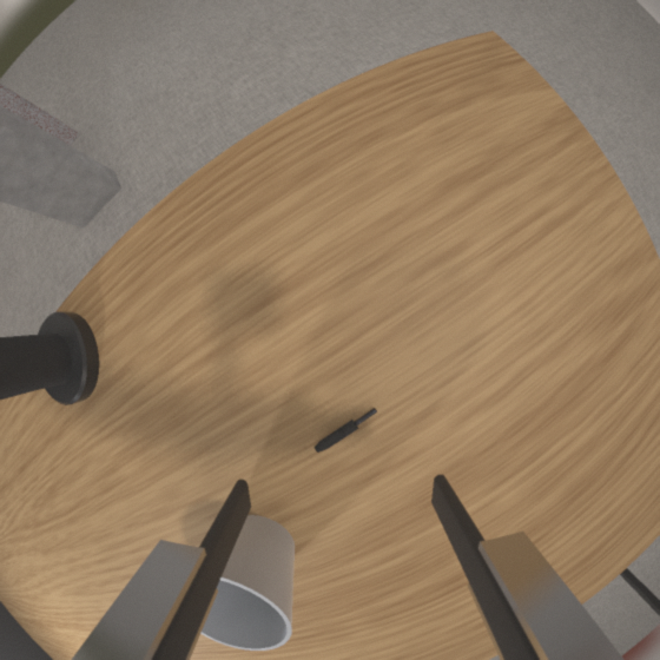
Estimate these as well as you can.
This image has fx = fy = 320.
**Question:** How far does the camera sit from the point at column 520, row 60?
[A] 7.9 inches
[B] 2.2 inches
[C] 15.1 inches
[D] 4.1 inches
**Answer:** A

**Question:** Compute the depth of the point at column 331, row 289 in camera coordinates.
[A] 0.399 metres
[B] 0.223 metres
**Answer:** B

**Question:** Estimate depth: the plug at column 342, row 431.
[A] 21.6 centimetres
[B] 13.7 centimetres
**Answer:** A

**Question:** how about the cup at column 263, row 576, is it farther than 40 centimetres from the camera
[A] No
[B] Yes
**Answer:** A

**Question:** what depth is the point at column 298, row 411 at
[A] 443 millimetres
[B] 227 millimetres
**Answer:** B

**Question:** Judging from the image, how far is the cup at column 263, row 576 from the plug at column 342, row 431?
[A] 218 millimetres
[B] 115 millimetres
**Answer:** B

